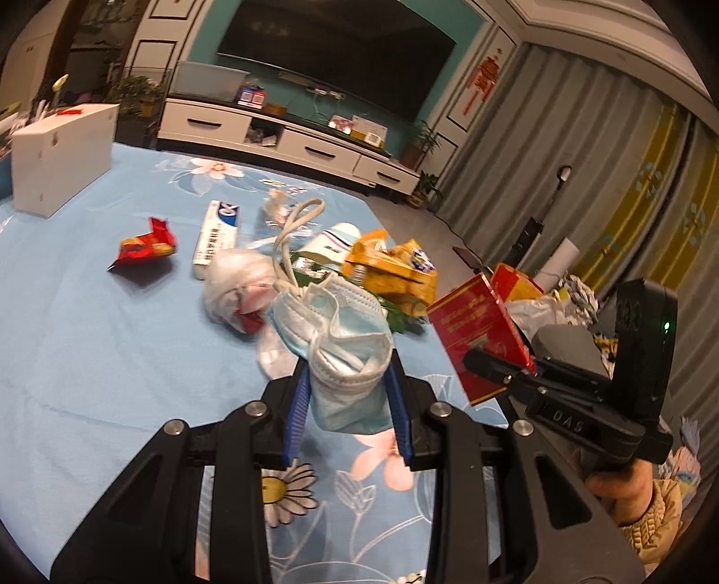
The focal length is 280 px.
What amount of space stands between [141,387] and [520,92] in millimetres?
3133

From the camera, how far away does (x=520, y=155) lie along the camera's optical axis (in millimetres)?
1903

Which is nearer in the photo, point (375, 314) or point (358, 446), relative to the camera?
point (375, 314)

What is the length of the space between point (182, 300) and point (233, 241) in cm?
9.4

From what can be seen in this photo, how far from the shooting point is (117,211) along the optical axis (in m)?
0.259

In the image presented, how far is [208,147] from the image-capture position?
1.488 m

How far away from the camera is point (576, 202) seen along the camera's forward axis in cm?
146.7

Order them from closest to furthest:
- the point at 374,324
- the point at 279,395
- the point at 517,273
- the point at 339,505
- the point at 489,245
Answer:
the point at 279,395, the point at 374,324, the point at 339,505, the point at 517,273, the point at 489,245

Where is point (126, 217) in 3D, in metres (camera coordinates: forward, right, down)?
(0.261, -0.285, -0.092)

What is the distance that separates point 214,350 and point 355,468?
0.149m

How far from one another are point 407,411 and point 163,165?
54.6 cm

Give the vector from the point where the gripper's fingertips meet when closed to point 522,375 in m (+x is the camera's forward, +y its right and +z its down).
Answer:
(0.019, 0.115, 0.022)

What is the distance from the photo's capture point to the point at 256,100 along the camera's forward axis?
1.433 metres

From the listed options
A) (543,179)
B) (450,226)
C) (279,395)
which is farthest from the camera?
(450,226)

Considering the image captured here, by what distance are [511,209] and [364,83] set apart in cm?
159.6

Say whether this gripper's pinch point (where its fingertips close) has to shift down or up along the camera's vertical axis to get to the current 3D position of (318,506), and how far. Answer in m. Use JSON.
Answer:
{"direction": "down", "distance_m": 0.117}

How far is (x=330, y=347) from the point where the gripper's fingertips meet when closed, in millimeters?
27

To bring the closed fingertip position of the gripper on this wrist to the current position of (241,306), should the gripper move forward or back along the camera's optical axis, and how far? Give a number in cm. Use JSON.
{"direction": "forward", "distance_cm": 7.7}

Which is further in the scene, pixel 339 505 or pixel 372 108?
pixel 372 108

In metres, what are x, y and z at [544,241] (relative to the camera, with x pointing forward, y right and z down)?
(1.722, 1.521, -0.368)

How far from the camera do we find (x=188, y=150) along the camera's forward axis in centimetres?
144.3

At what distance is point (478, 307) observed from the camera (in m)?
0.189

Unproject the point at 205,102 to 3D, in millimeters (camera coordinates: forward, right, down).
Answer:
(1252, -884, -1151)

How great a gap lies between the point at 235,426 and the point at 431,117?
2693 mm

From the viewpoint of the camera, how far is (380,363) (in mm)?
109

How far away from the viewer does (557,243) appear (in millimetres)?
1627

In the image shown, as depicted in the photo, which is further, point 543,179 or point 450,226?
point 450,226
